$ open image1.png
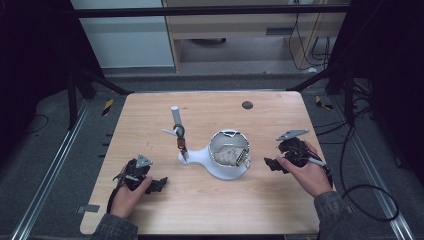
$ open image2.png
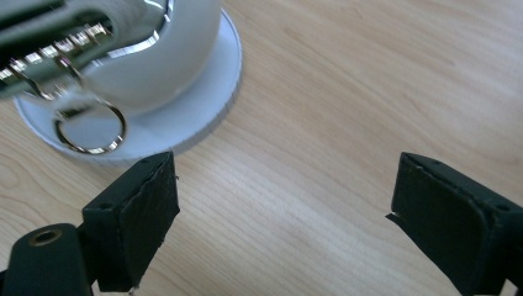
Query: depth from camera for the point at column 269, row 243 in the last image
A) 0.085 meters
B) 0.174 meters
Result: B)
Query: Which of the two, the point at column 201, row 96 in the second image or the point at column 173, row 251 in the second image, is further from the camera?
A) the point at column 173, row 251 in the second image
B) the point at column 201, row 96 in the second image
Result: B)
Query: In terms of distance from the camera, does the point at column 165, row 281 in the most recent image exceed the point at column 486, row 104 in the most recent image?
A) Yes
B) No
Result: B)
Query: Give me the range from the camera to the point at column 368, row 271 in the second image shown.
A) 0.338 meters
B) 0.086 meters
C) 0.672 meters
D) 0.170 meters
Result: D)
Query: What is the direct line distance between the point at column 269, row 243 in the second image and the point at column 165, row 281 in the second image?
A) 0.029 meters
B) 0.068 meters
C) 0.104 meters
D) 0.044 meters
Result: B)
